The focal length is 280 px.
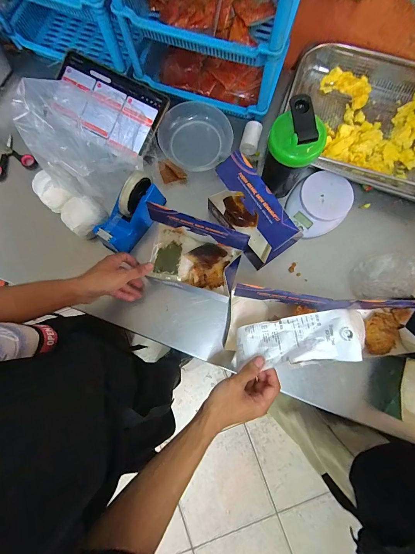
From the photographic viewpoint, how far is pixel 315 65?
0.640 meters

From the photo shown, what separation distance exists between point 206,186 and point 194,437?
48.6 cm

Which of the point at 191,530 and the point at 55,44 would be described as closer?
the point at 55,44

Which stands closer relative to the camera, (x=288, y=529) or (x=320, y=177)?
(x=320, y=177)

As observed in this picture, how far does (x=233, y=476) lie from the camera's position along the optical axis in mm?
1256

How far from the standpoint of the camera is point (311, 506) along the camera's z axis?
121.2 centimetres

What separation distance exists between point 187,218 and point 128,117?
307 millimetres

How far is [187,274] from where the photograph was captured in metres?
0.550

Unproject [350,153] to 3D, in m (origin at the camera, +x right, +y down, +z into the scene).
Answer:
(0.302, -0.261, 0.589)

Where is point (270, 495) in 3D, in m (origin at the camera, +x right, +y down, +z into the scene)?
(0.278, 0.965, 1.235)

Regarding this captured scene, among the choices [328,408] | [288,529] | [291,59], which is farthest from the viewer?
[288,529]

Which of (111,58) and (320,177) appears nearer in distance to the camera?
(320,177)

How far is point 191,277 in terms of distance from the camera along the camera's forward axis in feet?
1.819

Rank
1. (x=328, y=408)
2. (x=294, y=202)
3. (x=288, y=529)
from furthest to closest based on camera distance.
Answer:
(x=288, y=529)
(x=294, y=202)
(x=328, y=408)

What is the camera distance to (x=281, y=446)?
126.9 cm

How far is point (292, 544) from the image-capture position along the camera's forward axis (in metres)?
1.196

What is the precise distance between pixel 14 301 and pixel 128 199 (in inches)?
10.05

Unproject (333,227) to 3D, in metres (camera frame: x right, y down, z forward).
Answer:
(0.265, -0.104, 0.586)

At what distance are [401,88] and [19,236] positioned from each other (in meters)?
0.992

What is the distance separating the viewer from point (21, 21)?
0.646 m

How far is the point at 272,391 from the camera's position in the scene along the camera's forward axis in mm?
418

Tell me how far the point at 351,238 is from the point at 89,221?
1.817 feet

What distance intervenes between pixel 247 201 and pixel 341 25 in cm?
47.4
